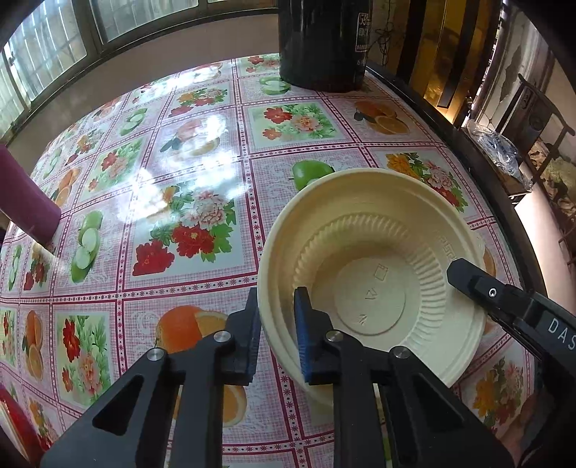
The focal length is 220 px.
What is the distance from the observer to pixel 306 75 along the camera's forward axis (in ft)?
0.893

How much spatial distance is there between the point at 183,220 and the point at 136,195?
0.249 ft

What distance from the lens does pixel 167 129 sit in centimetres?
25.7

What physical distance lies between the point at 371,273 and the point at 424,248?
47mm

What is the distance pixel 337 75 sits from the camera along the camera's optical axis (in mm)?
263

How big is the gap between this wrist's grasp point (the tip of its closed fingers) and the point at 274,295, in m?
0.028

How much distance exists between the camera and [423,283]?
0.450 feet

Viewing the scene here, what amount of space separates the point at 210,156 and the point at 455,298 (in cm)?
25.4

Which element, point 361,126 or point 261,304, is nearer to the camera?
point 261,304

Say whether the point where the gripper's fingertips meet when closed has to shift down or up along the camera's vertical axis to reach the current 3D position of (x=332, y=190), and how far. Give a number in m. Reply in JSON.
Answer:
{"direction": "up", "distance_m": 0.064}

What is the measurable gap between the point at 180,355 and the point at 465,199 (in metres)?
0.284

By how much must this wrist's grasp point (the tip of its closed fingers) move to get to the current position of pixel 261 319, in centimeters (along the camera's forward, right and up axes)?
(-3.5, -0.7, -0.3)

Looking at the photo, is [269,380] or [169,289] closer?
[269,380]

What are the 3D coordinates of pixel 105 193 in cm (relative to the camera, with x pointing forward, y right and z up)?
(20.7, -20.9, 5.1)

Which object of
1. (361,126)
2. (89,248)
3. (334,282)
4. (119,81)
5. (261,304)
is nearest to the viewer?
(261,304)

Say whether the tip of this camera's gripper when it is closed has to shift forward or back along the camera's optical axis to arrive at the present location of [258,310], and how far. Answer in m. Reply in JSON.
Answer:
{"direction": "back", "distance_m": 0.033}

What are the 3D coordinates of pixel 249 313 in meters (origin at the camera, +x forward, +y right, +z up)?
(0.093, -0.012, -0.034)

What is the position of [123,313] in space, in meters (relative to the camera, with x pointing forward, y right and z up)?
(0.141, -0.124, -0.062)

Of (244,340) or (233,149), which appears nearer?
(244,340)

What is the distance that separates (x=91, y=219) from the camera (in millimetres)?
190

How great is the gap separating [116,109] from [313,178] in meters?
0.457

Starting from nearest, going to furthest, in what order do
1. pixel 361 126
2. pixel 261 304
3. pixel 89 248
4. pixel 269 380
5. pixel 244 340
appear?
pixel 244 340 < pixel 261 304 < pixel 269 380 < pixel 89 248 < pixel 361 126

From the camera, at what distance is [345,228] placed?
6.08 inches

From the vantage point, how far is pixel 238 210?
0.182 meters

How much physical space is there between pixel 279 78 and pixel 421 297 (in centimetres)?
38.3

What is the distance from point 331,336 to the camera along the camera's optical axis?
7.7cm

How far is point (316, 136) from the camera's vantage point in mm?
226
